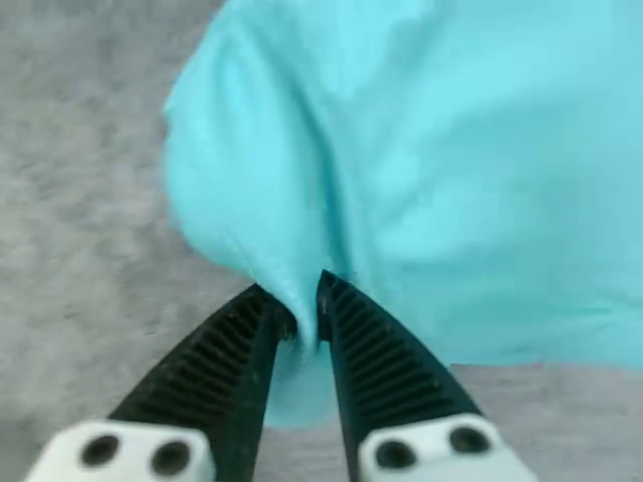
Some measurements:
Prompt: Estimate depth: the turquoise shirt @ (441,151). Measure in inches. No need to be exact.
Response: Approximately 6 inches.

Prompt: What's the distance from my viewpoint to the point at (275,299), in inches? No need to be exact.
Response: Approximately 5 inches.

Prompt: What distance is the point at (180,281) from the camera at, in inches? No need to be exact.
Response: Approximately 6 inches.

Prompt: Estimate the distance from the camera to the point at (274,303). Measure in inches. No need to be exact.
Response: Approximately 5 inches.

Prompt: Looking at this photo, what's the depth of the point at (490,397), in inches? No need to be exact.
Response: Approximately 8 inches.

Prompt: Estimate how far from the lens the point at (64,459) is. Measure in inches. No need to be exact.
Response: Approximately 3 inches.

